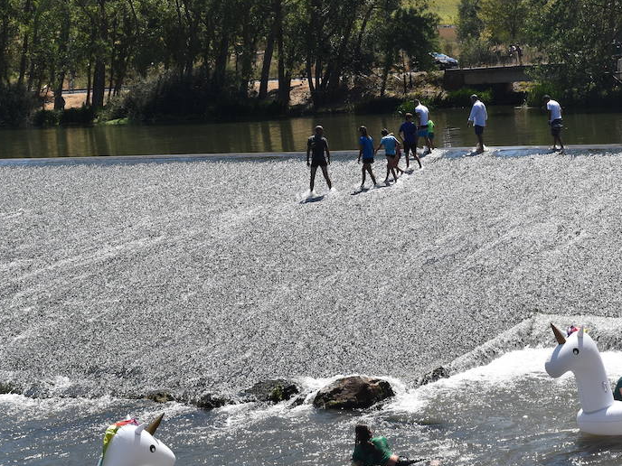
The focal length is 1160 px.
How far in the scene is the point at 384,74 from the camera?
68.8m

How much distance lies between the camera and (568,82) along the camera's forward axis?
54116mm

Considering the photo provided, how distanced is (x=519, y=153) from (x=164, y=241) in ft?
37.0

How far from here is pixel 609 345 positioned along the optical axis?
16908 mm

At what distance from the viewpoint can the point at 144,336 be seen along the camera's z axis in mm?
19691

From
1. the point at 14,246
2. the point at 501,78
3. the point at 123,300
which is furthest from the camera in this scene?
the point at 501,78

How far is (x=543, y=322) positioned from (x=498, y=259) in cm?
356

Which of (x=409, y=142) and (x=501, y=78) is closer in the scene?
(x=409, y=142)

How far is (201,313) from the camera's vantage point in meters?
20.5

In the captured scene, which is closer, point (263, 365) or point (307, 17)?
point (263, 365)

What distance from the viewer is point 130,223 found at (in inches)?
1097

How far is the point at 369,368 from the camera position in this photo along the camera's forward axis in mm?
17318

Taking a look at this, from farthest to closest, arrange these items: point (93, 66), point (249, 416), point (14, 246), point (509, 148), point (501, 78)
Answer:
point (93, 66)
point (501, 78)
point (509, 148)
point (14, 246)
point (249, 416)

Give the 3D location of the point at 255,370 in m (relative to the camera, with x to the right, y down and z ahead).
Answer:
(-0.83, 2.07, 17.67)

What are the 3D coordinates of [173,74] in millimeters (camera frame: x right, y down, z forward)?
(-7960, -9213, 68394)

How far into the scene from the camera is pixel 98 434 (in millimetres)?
15815

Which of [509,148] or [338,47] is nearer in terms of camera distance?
[509,148]

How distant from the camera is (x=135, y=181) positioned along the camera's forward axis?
34.7m

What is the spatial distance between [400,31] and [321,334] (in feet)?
163

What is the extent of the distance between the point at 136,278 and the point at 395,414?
9.01 metres

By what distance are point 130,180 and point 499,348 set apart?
1972cm

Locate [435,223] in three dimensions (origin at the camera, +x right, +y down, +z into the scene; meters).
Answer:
(2.61, -0.20, 24.37)

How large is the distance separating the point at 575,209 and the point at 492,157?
7.93 meters
